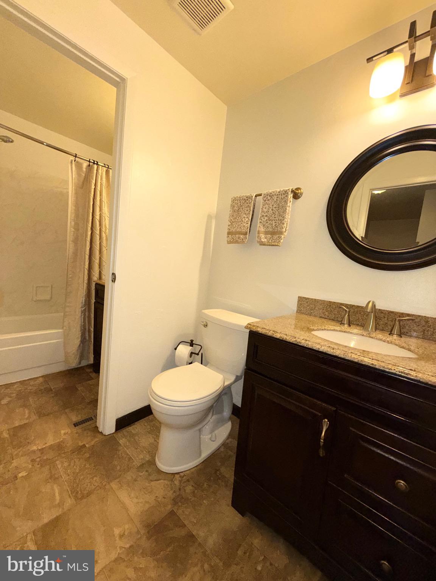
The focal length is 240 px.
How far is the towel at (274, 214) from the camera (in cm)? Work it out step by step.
Edge pixels: (278, 189), (270, 246)
Actual size ≈ 35.6 cm
Size in pixels = √((278 - 270)² + (246 - 189)²) = 58 px
Depth = focal length × actual size / size in pixels = 240 × 35.6 / 58 = 147.3 cm
